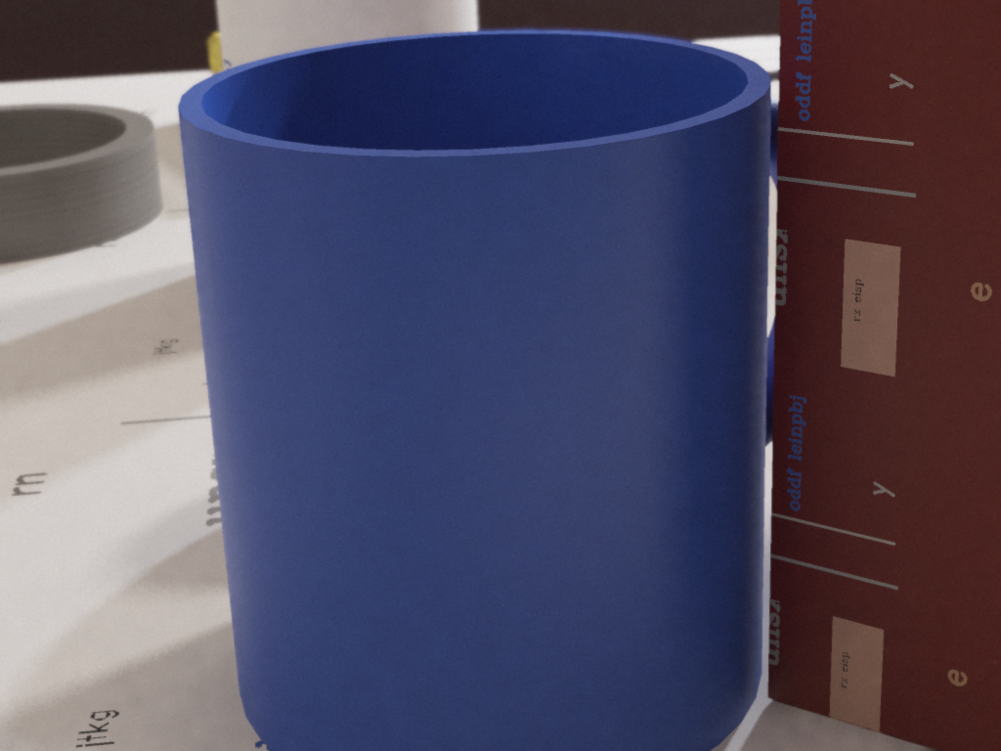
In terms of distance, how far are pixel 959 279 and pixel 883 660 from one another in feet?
0.19

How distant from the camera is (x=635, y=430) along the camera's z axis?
0.22m

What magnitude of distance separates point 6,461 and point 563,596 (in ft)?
0.54

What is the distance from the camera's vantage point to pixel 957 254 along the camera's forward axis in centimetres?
21.8

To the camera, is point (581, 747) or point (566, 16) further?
point (566, 16)

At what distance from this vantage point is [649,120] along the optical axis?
26.8 cm

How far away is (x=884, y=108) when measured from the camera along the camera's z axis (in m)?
0.22

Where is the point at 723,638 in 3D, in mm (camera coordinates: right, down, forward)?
(30, 36, 243)

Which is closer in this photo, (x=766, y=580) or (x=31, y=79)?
(x=766, y=580)

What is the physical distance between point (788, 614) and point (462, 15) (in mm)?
220

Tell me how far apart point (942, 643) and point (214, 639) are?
113 mm

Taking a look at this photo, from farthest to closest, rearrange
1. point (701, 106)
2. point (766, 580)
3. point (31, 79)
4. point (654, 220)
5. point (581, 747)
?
point (31, 79) > point (766, 580) > point (701, 106) > point (581, 747) > point (654, 220)

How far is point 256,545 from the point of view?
238 mm

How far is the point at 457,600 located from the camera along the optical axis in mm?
224

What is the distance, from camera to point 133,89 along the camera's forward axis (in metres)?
0.68

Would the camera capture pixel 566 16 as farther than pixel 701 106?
Yes

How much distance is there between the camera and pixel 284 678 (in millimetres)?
242

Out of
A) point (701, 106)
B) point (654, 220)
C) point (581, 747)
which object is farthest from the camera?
point (701, 106)

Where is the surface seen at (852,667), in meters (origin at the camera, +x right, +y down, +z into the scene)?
(0.049, 0.041, 0.247)

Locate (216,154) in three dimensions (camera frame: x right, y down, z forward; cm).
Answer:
(-3.5, -2.7, 21.9)

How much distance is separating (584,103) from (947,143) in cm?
7.3

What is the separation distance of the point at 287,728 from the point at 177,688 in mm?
30

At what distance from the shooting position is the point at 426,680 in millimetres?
229
